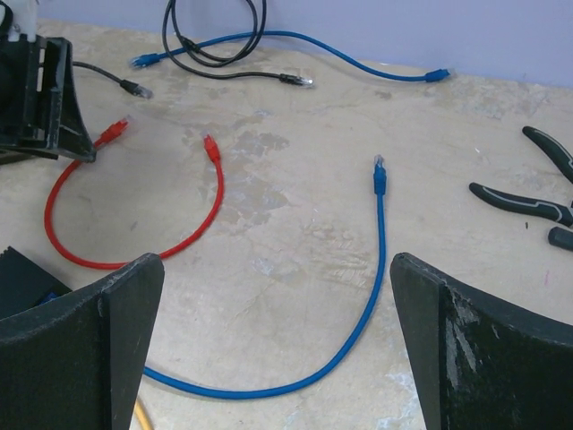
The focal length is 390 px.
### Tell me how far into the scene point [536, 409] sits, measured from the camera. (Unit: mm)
Its depth is about 67 mm.

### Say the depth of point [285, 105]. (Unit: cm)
The depth is 49.4 cm.

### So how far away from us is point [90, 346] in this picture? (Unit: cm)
I'd say 9.0 cm.

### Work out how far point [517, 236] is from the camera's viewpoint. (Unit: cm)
The depth is 38.4 cm.

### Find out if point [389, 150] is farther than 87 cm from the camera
No

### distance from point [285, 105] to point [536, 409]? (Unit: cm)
It comes to 46.3 cm.

